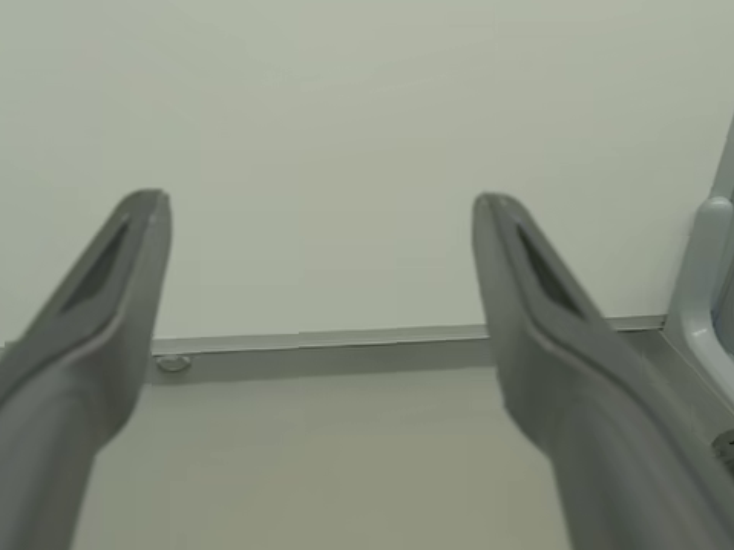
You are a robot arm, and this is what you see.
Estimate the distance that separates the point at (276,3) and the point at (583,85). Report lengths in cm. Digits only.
30.0
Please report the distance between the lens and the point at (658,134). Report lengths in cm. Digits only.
76.0
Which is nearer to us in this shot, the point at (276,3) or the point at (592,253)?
point at (276,3)
